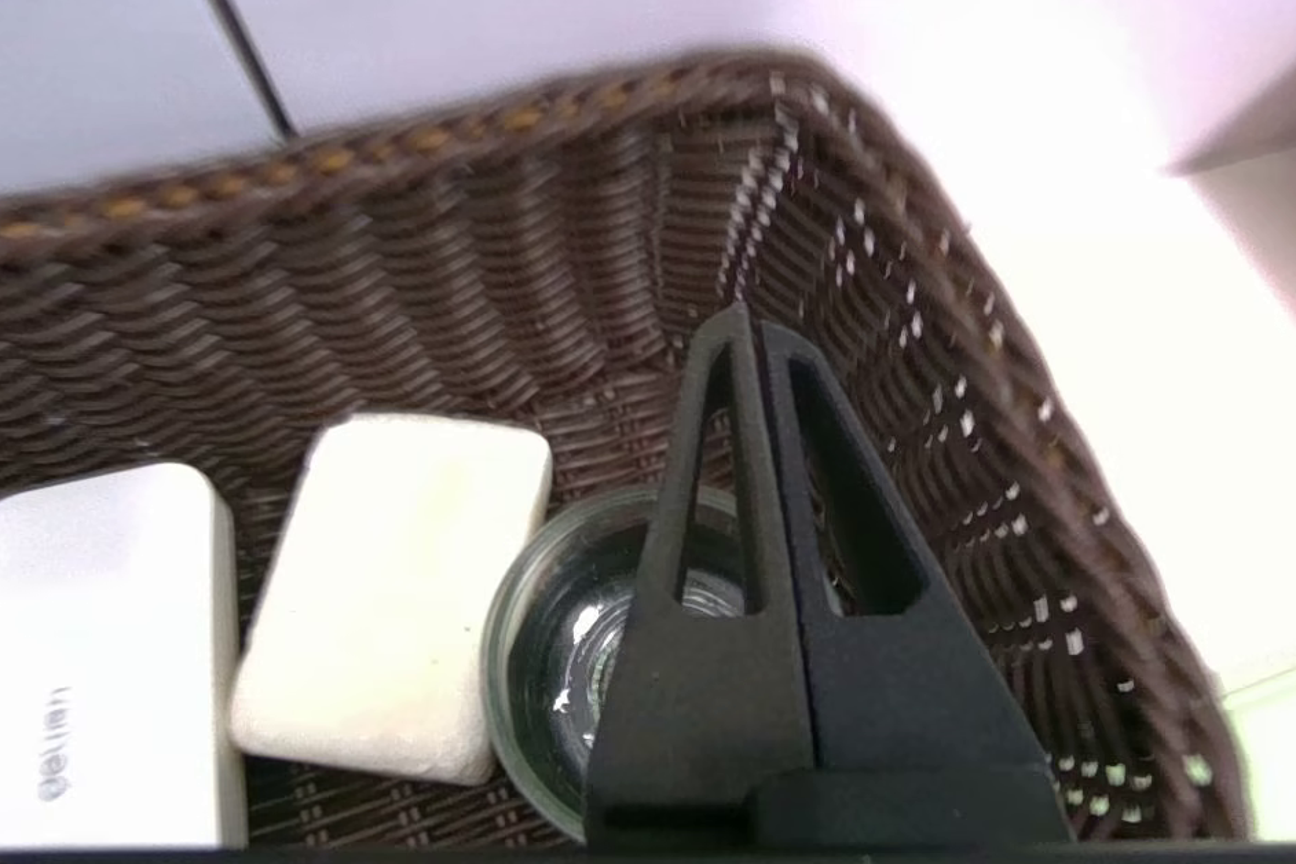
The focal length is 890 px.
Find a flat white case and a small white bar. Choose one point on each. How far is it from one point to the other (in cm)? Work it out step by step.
Flat white case: at (68, 663), depth ≈ 19.5 cm
Small white bar: at (391, 595), depth ≈ 20.8 cm
Difference in the image plane ≈ 6.9 cm
Depth difference = 20.8 - 19.5 = 1.3 cm
Total distance = √(difference in the image plane² + depth difference²) = √(6.9² + 1.3²) = 7.0 cm
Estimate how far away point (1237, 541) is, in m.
0.268
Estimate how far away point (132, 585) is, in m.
0.204
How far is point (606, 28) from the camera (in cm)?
19.2
